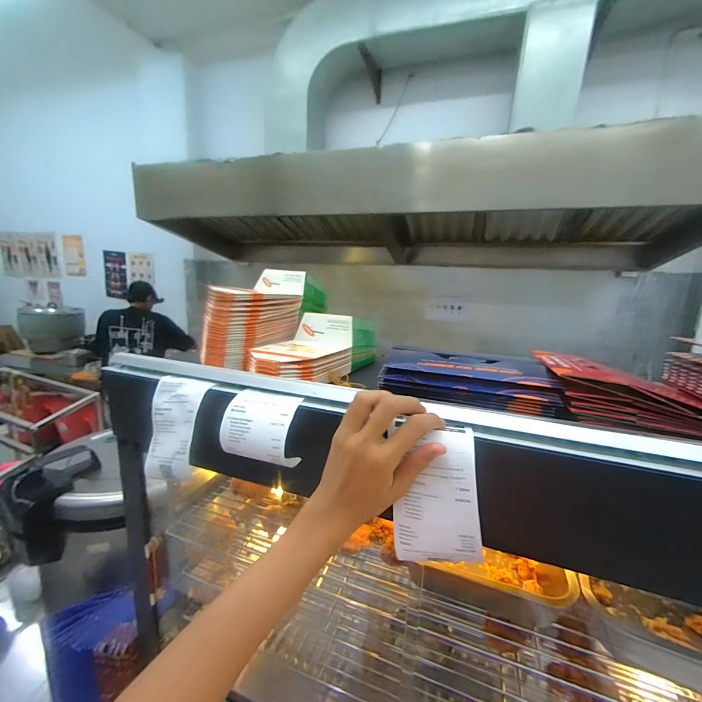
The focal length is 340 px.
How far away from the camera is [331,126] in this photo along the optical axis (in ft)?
8.042

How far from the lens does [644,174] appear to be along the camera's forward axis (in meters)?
1.506

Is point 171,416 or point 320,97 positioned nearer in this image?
point 171,416

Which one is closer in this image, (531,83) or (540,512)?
(540,512)

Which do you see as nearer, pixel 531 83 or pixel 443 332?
pixel 531 83

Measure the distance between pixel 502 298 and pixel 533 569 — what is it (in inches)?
86.96

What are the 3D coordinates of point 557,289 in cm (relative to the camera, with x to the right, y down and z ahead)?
(143.1, -42.6, 233.4)

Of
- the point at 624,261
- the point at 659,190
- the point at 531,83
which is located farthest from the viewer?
the point at 624,261

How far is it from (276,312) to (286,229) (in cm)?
211.2

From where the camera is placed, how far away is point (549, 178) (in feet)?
5.493

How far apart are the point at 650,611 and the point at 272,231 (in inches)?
103.13

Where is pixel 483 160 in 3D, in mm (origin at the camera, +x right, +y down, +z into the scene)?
(664, -955, 1684)

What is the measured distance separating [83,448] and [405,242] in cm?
216.5

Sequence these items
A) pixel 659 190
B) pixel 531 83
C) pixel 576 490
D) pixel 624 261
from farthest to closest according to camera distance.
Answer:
1. pixel 624 261
2. pixel 531 83
3. pixel 659 190
4. pixel 576 490

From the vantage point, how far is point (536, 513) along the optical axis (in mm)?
534

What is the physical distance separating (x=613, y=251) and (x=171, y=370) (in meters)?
2.640

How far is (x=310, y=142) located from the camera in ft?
8.174

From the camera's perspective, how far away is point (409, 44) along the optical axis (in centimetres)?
205.3

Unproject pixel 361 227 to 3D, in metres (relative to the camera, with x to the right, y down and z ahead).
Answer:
(0.074, -0.883, 2.413)

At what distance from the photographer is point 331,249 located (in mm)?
2778

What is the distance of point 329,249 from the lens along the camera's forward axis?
277.7 cm

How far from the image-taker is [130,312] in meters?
2.294

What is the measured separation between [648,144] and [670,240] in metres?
0.870
